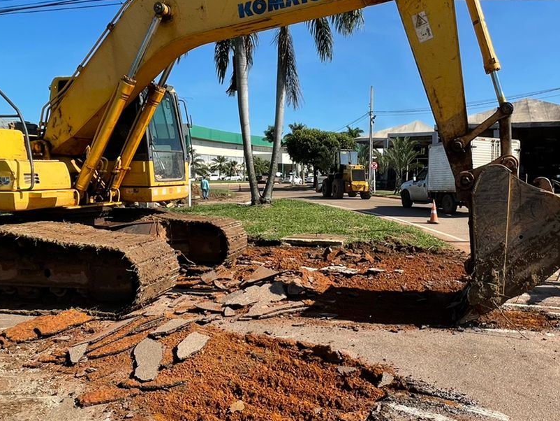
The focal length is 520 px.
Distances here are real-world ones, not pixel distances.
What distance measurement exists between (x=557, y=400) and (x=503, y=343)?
4.08 feet

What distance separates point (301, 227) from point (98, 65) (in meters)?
6.53

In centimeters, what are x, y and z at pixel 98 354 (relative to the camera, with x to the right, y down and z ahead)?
(-165, 134, 508)

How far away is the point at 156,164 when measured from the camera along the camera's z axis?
824 centimetres

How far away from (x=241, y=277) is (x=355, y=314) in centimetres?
207

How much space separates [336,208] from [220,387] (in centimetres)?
1749

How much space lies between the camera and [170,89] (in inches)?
326

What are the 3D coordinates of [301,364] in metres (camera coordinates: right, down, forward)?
(0.21, 1.33, 4.49)

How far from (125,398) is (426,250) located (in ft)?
22.9

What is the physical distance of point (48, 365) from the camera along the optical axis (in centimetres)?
500

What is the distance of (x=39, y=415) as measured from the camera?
13.1 feet

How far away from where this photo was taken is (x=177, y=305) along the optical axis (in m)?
6.56

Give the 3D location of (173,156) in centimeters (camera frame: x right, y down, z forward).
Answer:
(-166, -87, 867)

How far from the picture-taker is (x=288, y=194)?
42978mm

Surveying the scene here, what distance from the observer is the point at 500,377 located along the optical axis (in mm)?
4132

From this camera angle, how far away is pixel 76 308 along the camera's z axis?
6.76m

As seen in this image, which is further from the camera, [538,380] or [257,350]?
[257,350]

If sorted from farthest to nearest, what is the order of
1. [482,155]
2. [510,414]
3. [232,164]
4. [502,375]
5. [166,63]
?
[232,164], [482,155], [166,63], [502,375], [510,414]

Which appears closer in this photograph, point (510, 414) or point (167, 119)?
point (510, 414)

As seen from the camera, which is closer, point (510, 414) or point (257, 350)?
point (510, 414)

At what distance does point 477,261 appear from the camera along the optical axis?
5.10m

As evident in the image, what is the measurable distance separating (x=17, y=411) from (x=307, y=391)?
2.11 m

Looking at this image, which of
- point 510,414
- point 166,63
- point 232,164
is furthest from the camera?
point 232,164
